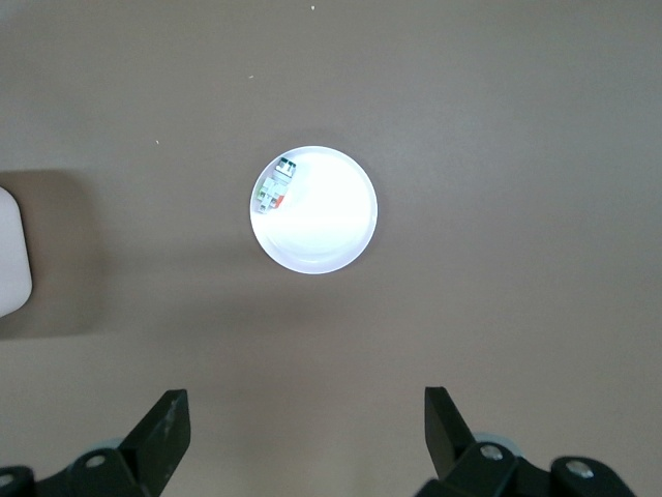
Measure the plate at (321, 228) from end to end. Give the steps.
Actual span ~ 18.4 cm
Edges: (313, 146), (313, 273)
Span in pixels = 273 - 146 = 127 px
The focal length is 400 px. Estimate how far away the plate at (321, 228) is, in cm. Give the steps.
Distance = focal length * actual span / span in pixels = 400 * 18.4 / 127 = 58.0 cm
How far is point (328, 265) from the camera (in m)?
0.595
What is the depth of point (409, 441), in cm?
64.3
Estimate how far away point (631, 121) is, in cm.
56.8
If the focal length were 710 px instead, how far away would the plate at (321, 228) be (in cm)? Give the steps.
Distance = focal length * actual span / span in pixels = 710 * 18.4 / 127 = 102.9 cm
